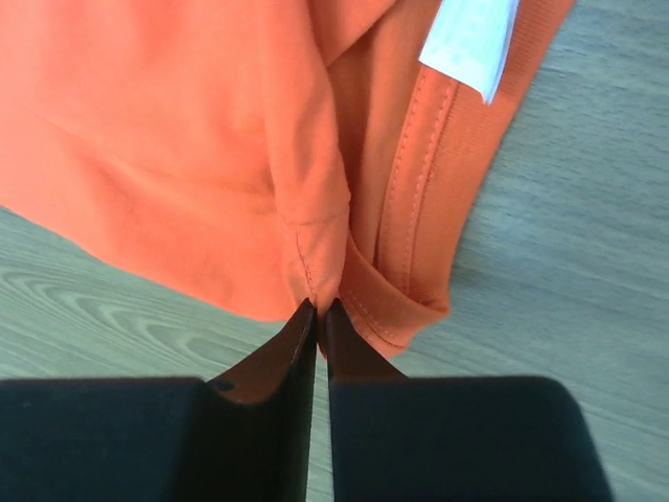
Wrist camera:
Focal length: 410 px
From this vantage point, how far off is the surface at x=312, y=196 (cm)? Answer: Estimated at 12.9 cm.
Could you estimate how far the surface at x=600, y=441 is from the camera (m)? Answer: The camera is 0.172 m from the surface at x=600, y=441.
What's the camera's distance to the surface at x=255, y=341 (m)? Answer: Depth: 0.195 m.
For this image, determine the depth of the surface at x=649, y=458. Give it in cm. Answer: Somewhere near 17.0 cm.
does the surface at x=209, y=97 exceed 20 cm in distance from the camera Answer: Nope
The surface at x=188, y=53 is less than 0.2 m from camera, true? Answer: Yep
